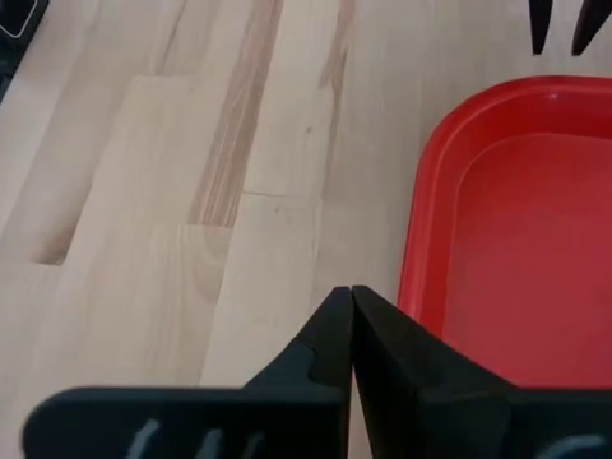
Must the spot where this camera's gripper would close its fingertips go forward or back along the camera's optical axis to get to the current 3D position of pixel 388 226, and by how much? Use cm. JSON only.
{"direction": "forward", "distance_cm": 9.9}

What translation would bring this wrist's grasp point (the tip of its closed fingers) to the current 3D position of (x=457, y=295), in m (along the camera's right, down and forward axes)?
(0.059, 0.011, 0.081)

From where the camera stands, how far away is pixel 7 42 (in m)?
0.28

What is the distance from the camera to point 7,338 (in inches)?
8.54

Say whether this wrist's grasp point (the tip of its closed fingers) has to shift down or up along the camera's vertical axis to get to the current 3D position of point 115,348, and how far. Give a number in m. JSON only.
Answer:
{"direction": "down", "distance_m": 0.041}

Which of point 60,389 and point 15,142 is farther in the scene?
point 15,142

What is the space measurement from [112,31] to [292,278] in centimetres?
22.3

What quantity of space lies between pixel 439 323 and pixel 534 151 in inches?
4.02

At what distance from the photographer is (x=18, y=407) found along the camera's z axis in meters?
0.20

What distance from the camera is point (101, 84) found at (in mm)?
272

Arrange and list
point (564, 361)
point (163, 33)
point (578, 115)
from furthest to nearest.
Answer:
point (163, 33) → point (578, 115) → point (564, 361)

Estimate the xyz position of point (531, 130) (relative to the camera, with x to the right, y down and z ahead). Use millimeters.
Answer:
(114, -50, 208)

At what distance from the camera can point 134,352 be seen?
204 mm

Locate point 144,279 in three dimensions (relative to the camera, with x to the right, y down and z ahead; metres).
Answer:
(-0.085, 0.026, 0.217)

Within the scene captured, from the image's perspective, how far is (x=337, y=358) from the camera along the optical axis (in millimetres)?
66

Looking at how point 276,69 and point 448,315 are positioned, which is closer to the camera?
point 448,315

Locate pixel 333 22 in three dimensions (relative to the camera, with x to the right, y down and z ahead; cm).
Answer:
(1.7, -13.1, 26.1)

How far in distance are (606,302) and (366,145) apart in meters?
0.13

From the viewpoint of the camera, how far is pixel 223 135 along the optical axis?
0.797ft

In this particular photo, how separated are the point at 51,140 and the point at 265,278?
17.1 cm

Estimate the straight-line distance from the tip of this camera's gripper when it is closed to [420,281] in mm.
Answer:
75

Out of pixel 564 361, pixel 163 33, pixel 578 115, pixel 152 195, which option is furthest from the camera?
pixel 163 33

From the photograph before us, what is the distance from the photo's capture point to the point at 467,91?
9.05 inches

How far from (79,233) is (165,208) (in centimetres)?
5.2

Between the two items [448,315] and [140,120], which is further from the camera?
[140,120]

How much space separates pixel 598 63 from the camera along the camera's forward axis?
224 millimetres

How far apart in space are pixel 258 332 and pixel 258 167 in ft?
0.29
